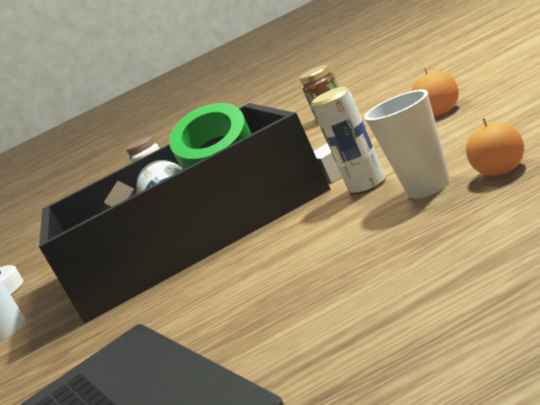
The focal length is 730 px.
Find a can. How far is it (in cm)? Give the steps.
Location: (348, 140)
Opposite edges: (327, 91), (369, 190)
Size in the image = √((369 - 327)² + (190 - 91)²) = 108 px
True size ≈ 13.8 cm
Depth = focal length · true size / size in the image = 730 · 13.8 / 108 = 93.3 cm
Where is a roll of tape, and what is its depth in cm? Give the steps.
Location: (205, 130)
Opposite edges: (171, 149), (241, 112)
Size in the image = √((241 - 171)² + (149 - 112)²) = 79 px
True size ≈ 11.3 cm
Depth = focal length · true size / size in the image = 730 · 11.3 / 79 = 104.4 cm
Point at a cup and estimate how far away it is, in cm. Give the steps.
Location: (411, 143)
Opposite edges: (393, 97), (420, 197)
Size in the image = √((420 - 393)² + (197 - 97)²) = 104 px
True size ≈ 12.6 cm
Depth = focal length · true size / size in the image = 730 · 12.6 / 104 = 88.4 cm
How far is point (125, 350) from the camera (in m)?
0.798
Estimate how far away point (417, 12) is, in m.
2.177
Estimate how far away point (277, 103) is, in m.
1.819
